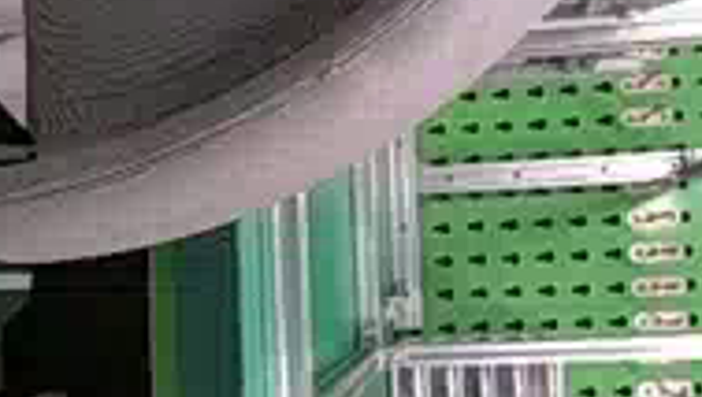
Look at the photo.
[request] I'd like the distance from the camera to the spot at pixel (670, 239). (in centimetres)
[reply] roughly 116.8 centimetres
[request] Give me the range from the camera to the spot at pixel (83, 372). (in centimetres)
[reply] roughly 129.5 centimetres
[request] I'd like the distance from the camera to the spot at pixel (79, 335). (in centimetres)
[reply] roughly 130.3 centimetres
